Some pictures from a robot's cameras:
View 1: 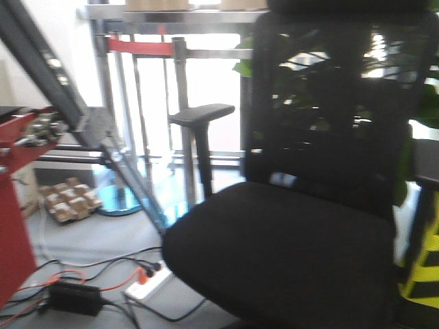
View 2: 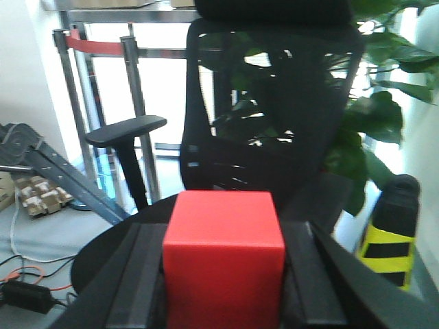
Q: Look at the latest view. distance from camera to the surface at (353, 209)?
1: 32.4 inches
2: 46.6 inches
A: 2: 46.6 inches
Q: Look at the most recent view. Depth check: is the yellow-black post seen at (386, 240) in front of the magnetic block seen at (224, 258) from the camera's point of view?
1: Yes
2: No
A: 2: No
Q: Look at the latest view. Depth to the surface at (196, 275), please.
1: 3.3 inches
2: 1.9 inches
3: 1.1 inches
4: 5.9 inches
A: 1: 3.3 inches
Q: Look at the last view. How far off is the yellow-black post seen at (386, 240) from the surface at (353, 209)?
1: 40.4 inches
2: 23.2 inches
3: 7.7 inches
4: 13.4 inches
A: 4: 13.4 inches
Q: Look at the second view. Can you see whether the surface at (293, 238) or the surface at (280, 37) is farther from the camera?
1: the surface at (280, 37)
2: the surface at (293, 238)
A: 1: the surface at (280, 37)
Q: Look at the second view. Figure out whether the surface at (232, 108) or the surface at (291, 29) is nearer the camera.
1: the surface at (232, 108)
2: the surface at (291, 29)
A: 2: the surface at (291, 29)
